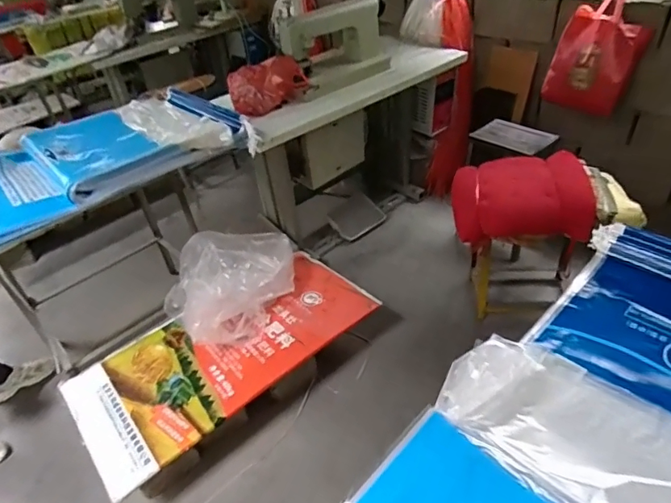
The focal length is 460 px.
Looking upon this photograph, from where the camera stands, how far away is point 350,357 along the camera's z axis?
5.769 ft

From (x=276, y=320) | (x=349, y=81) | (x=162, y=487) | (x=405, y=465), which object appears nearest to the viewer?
(x=405, y=465)

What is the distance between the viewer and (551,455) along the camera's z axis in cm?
62.8

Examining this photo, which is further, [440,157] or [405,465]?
[440,157]

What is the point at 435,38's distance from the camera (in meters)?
2.280

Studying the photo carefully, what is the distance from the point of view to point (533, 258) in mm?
2050

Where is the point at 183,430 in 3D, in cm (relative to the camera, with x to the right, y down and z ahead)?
(-46.9, 55.1, 143.0)

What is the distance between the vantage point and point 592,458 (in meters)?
0.619

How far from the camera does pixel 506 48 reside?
219.0cm

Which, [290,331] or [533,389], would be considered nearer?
[533,389]

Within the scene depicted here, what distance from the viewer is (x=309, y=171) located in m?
2.097

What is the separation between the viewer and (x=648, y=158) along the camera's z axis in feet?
6.572

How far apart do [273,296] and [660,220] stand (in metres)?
1.724

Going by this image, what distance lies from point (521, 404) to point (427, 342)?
99.6cm

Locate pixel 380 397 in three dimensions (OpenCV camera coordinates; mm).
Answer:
(157, 512, 1624)

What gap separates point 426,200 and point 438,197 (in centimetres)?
7.6

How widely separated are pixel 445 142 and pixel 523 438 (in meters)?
2.087

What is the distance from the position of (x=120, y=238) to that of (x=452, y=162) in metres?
1.904

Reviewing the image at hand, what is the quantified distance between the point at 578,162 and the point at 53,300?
213.5 cm

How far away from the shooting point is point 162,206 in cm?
247.7

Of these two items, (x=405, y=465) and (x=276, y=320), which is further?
(x=276, y=320)

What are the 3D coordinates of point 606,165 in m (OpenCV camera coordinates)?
(1.242, -0.394, 2.129)

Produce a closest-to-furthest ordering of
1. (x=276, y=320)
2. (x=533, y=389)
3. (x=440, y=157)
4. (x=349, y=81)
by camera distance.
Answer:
(x=533, y=389) → (x=276, y=320) → (x=349, y=81) → (x=440, y=157)
